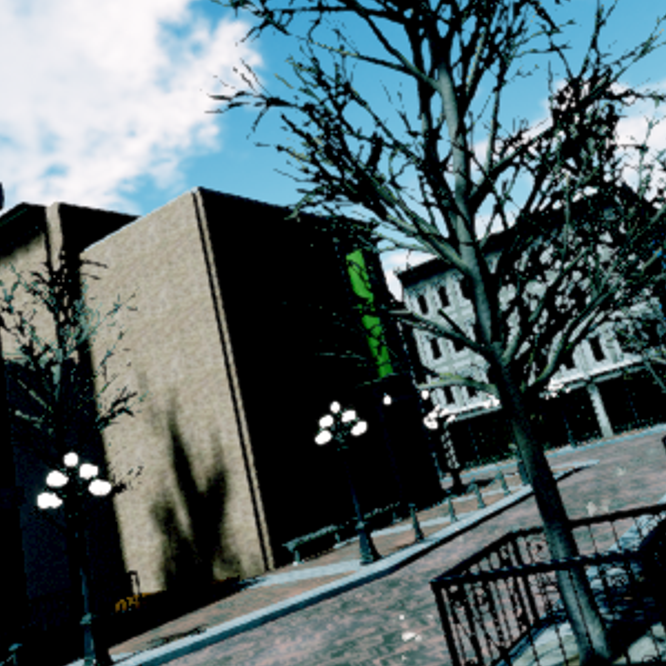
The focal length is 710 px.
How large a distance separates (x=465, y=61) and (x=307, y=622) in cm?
1024

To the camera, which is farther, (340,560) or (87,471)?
(340,560)

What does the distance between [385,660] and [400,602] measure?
3.23 m

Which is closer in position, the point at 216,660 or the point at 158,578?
the point at 216,660

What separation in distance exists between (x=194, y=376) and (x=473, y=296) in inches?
663

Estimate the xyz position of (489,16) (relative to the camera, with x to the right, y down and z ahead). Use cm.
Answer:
(149, -302, 634)

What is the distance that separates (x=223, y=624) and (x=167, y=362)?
1060 centimetres

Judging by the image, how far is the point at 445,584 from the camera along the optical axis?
696 cm

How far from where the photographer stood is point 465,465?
4594 centimetres

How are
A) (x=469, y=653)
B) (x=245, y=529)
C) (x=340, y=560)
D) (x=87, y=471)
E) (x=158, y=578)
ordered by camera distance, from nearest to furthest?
(x=469, y=653)
(x=87, y=471)
(x=340, y=560)
(x=245, y=529)
(x=158, y=578)

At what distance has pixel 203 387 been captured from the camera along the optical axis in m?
22.5

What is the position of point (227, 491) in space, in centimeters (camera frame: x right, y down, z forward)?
(-304, 447, 2187)

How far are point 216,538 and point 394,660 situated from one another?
44.3ft

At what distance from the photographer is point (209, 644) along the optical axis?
13596mm

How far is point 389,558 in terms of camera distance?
17.1 metres

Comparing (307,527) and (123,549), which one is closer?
(307,527)

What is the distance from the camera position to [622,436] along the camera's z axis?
38.2 m

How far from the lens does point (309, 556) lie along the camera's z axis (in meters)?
22.2

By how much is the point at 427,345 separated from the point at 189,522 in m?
27.3

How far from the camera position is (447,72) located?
7.08 m

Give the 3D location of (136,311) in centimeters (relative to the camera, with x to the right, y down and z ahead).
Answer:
(-657, -88, 2438)

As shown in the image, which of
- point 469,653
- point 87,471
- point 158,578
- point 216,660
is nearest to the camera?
point 469,653

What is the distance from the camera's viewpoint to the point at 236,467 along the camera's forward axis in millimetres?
21679
